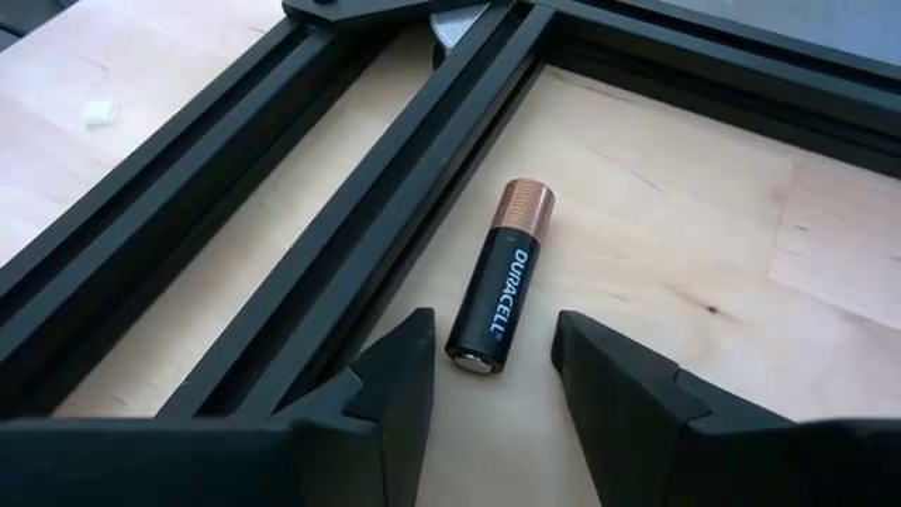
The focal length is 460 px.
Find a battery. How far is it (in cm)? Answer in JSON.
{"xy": [480, 340], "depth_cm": 9.6}
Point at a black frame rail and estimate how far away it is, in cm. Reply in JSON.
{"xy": [76, 272], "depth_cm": 9.8}
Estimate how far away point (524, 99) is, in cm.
13.4
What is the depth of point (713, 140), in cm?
12.4
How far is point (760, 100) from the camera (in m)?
0.126
